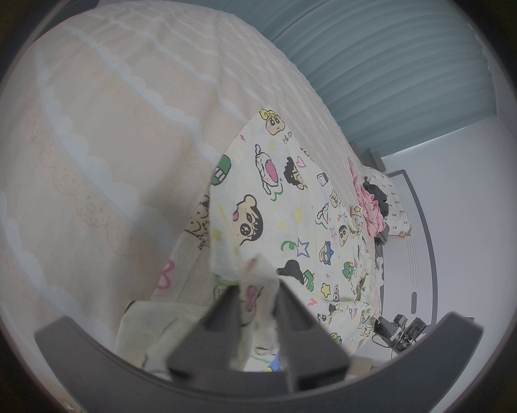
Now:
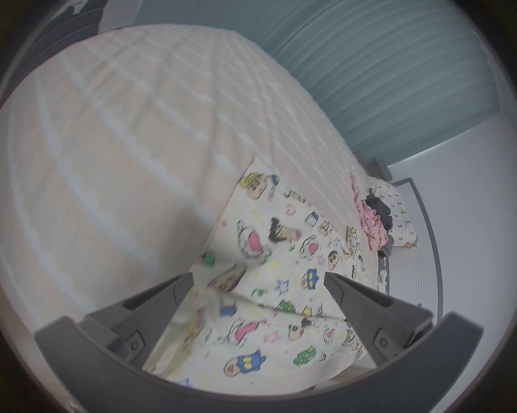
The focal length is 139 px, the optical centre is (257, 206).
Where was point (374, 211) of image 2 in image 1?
[372, 196]
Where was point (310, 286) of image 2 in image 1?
[326, 261]
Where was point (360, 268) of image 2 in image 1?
[364, 249]
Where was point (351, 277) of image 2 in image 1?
[357, 257]
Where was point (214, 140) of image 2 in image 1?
[220, 85]
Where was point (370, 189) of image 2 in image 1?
[365, 178]
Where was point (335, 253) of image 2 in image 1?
[345, 228]
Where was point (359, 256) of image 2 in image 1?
[362, 238]
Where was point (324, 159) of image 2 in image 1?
[325, 137]
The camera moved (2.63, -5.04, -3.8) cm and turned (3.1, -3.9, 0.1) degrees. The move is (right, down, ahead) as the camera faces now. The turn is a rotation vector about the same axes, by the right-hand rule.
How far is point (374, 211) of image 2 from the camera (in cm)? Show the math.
Match in image 1: (372, 196)
Lens distortion: too large to triangulate
Depth by eye ≈ 57.1 cm
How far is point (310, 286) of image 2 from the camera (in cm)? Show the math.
Match in image 1: (326, 261)
Lens distortion: too large to triangulate
Depth by eye ≈ 23.0 cm
